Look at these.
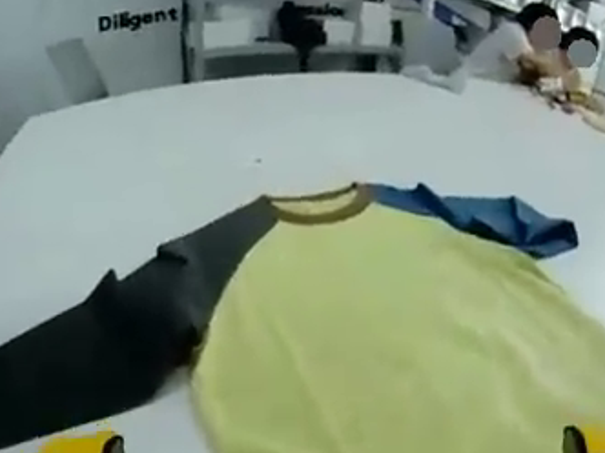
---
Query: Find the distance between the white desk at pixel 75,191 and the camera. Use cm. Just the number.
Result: 47.3
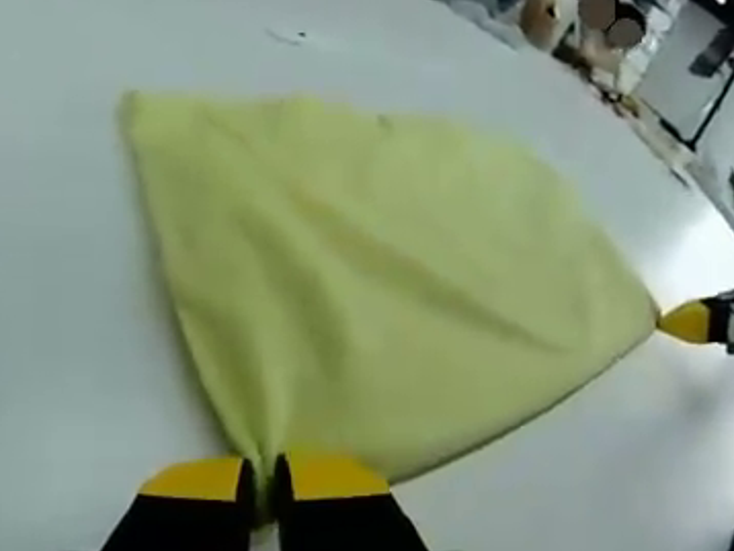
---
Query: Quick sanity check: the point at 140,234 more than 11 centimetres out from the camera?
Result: yes
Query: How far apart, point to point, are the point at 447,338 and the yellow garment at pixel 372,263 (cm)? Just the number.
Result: 4.6
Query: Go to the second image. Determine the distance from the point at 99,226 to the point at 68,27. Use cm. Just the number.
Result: 23.0
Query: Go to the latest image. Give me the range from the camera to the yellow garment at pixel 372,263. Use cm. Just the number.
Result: 19.0
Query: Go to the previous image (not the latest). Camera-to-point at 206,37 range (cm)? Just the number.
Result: 186.8
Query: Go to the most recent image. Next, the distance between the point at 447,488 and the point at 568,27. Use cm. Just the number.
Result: 207.8
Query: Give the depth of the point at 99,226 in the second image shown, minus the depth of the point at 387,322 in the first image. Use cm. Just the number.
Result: -14.8
